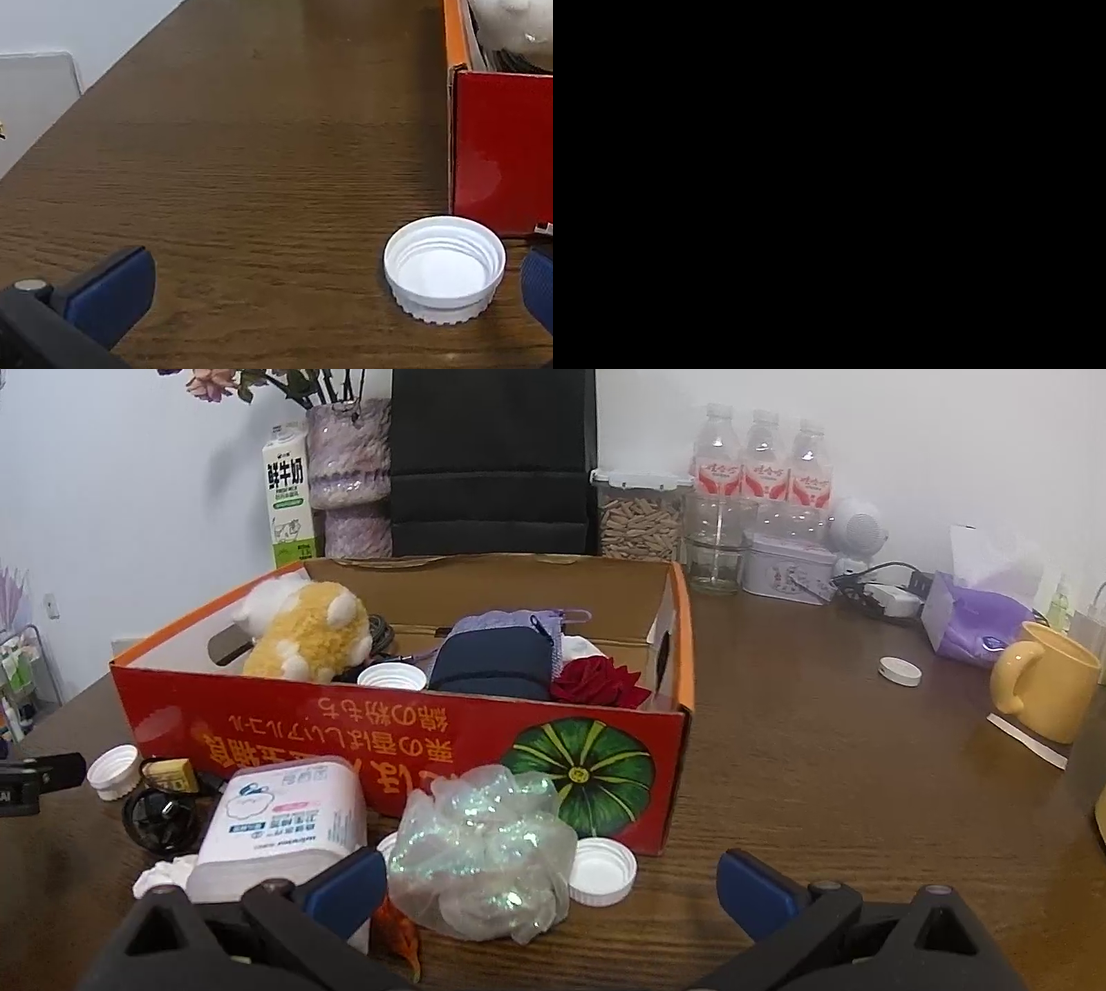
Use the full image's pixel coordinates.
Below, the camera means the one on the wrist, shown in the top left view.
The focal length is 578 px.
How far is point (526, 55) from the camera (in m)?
0.288
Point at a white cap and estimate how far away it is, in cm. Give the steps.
Pixel: (445, 278)
Edges: (383, 271), (504, 271)
Span in the image = 504 − 383 = 121 px
True span ≈ 4.1 cm
Distance = focal length × true span ÷ span in the image = 578 × 4.1 ÷ 121 = 19.6 cm
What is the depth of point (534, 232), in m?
0.207
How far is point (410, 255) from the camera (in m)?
0.192
